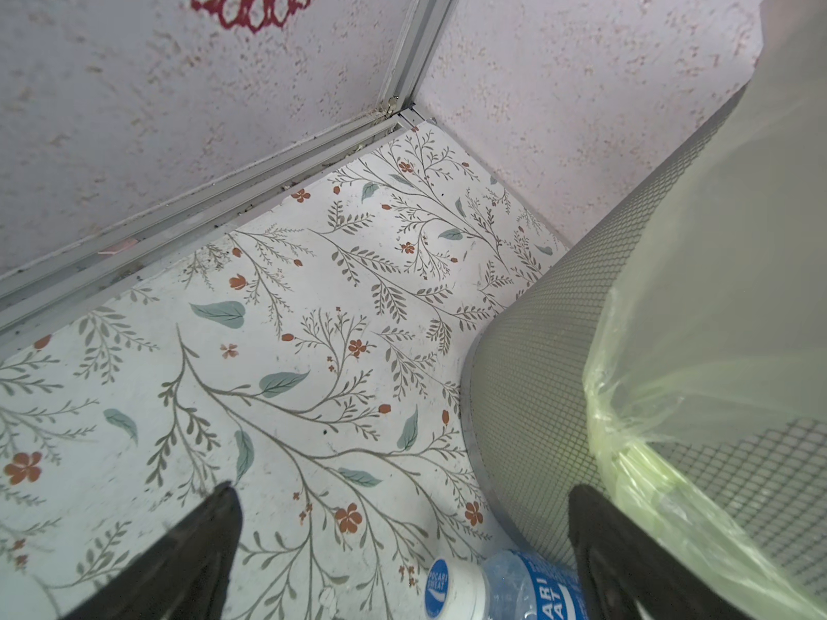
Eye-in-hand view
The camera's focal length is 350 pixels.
<question>If we only count the gripper's forward direction, how far is the bottle from the fingertips?
a: 1.6 inches
b: 1.1 inches
c: 2.2 inches</question>
<answer>a: 1.6 inches</answer>
<question>The gripper should point straight at the bottle. How far must it move in each in-plane direction?
a: right 2.2 inches, down 4.8 inches
b: left 2.2 inches, up 4.8 inches
c: left 2.2 inches, down 4.8 inches
d: right 2.2 inches, up 4.8 inches</question>
<answer>a: right 2.2 inches, down 4.8 inches</answer>
